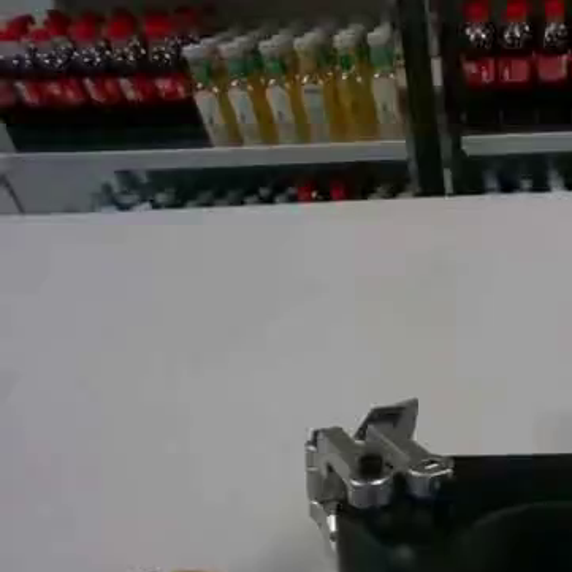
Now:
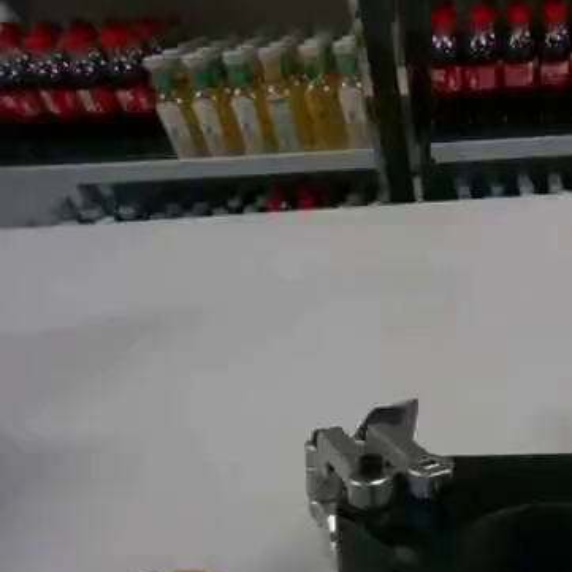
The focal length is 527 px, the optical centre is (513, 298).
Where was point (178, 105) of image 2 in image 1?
[214, 94]
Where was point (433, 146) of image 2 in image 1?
[464, 138]
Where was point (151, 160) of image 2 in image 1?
[187, 148]
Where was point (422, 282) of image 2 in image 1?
[459, 277]
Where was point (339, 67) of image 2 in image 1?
[373, 58]
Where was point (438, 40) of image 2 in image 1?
[471, 32]
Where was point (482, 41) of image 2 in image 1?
[516, 34]
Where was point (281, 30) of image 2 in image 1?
[315, 20]
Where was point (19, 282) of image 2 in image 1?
[67, 267]
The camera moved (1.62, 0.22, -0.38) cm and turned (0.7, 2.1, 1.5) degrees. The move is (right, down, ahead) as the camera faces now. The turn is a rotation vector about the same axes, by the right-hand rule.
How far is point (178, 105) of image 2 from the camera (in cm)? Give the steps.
Same point in image 1: (214, 94)
Lens distortion: small
With the camera's turn undone = (214, 94) rotated by (-0.7, -2.1, -1.5) degrees = (184, 105)
Parallax in x = 184 - 178 = 6 px, too small to triangulate
Estimated depth ≈ 103.6 cm
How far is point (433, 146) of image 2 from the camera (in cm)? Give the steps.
Same point in image 1: (464, 138)
Lens distortion: small
With the camera's turn undone = (464, 138) rotated by (-0.7, -2.1, -1.5) degrees = (441, 146)
Parallax in x = 441 - 433 = 8 px, too small to triangulate
Estimated depth ≈ 105.5 cm
